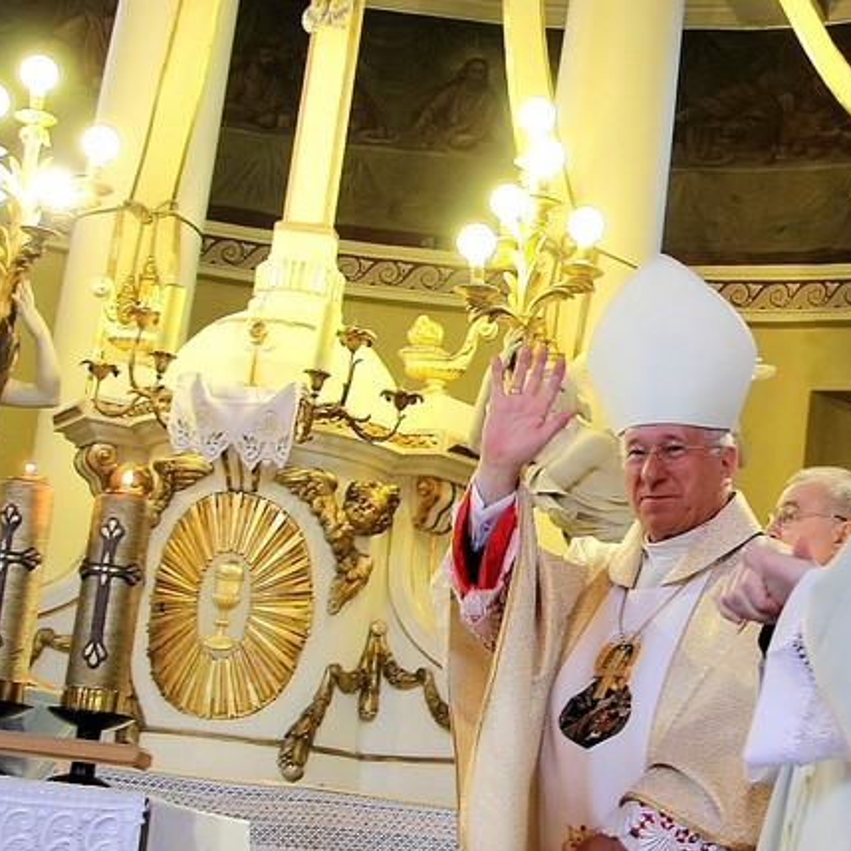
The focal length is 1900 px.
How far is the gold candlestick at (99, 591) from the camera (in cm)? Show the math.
Opposite edges: (130, 486), (95, 716)
Actual size ≈ 35.8 cm
Size in pixels = sqrt((130 - 95)^2 + (716 - 486)^2) = 233 px
Depth = focal length * actual size / size in pixels = 1900 * 35.8 / 233 = 291.9 cm
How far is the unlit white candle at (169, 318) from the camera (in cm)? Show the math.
Opposite edges: (176, 284), (168, 353)
Actual size ≈ 24.8 cm
Size in pixels = sqrt((176 - 168)^2 + (353 - 284)^2) = 69 px
Depth = focal length * actual size / size in pixels = 1900 * 24.8 / 69 = 682.9 cm
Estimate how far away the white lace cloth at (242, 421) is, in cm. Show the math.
Opposite edges: (166, 421), (297, 421)
Actual size ≈ 36.4 cm
Size in pixels = 297 - 166 = 131 px
Depth = focal length * actual size / size in pixels = 1900 * 36.4 / 131 = 527.9 cm
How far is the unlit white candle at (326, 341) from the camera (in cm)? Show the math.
Opposite edges: (339, 300), (320, 371)
Actual size ≈ 23.1 cm
Size in pixels = sqrt((339 - 320)^2 + (371 - 300)^2) = 73 px
Depth = focal length * actual size / size in pixels = 1900 * 23.1 / 73 = 601.2 cm
